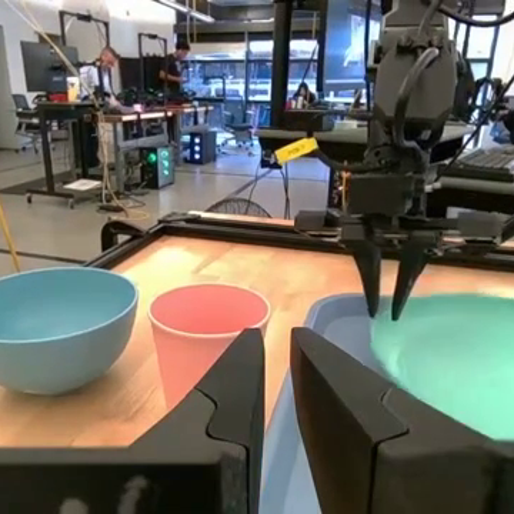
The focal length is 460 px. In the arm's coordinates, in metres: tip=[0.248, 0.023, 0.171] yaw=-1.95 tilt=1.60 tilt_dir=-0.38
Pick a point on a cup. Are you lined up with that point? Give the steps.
Cup: pixel (202, 313)
Spot straight below the gripper: below the picture
Offset right in the picture ~ -0.029 m
Offset up in the picture ~ 0.215 m
Picture right, in the arm's axes = (cos(yaw), sin(yaw)) = (cos(-1.95), sin(-1.95)) = (-0.370, -0.929)
Picture up, in the arm's axes = (-sin(yaw), cos(yaw)) = (0.929, -0.370)
Move = offset right * picture right + offset up * picture up = -0.029 * (-0.370, -0.929) + 0.215 * (0.929, -0.370) = (0.210, -0.053) m
Goal = tip + move = (0.248, 0.023) + (0.210, -0.053) = (0.458, -0.030) m
Length of the move = sqrt(0.210**2 + (-0.053)**2) = 0.217 m
Lined up (within 0.02 m)? 0.217 >= 0.02, so no
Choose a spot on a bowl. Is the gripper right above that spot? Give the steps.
Bowl: pixel (43, 323)
Spot straight below the gripper: below the picture
Offset right in the picture ~ -0.188 m
Offset up in the picture ~ 0.308 m
Picture right, in the arm's axes = (cos(yaw), sin(yaw)) = (cos(-1.95), sin(-1.95)) = (-0.370, -0.929)
Picture up, in the arm's axes = (-sin(yaw), cos(yaw)) = (0.929, -0.370)
Move = offset right * picture right + offset up * picture up = -0.188 * (-0.370, -0.929) + 0.308 * (0.929, -0.370) = (0.356, 0.061) m
Goal = tip + move = (0.248, 0.023) + (0.356, 0.061) = (0.604, 0.084) m
Length of the move = sqrt(0.356**2 + 0.061**2) = 0.361 m
Lined up (within 0.02 m)? 0.361 >= 0.02, so no
